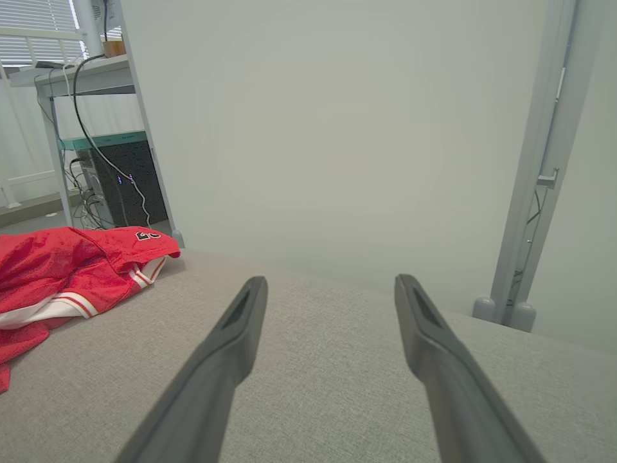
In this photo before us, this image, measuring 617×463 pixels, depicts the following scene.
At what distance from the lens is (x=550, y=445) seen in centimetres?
20.3

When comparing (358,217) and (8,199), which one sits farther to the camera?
(8,199)

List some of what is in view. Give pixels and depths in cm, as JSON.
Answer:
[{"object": "garment", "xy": [38, 289], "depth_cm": 38.3}]

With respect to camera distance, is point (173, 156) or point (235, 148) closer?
point (235, 148)

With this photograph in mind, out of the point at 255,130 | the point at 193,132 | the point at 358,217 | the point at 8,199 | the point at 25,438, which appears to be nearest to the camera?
the point at 25,438

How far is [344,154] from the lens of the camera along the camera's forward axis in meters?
0.690

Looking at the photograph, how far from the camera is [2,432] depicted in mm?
257

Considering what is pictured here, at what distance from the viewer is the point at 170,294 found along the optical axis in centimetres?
45.0

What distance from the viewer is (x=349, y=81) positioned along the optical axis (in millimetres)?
635

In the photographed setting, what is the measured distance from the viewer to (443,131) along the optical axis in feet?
1.867

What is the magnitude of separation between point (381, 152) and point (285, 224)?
0.324 meters

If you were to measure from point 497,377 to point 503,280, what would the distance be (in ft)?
1.267

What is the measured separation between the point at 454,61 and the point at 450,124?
0.098 metres

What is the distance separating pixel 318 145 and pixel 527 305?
54.5 centimetres

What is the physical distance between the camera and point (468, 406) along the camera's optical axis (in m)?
0.058

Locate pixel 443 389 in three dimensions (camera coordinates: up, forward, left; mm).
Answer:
(-34, 64, -29)

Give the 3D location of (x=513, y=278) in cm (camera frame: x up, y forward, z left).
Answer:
(-9.2, 58.8, -40.1)

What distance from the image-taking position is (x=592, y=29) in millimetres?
423
